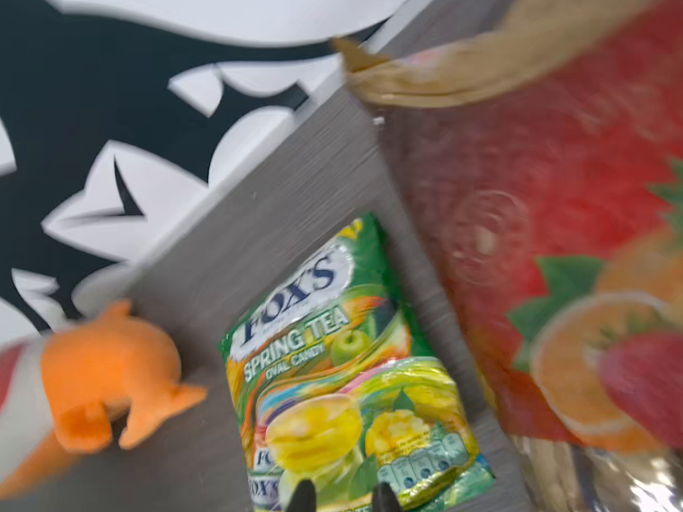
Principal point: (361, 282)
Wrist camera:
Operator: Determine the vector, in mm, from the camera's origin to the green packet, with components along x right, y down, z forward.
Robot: (-1, 57, 195)
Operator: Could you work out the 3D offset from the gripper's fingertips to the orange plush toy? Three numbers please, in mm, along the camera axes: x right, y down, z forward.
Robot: (-212, 23, 158)
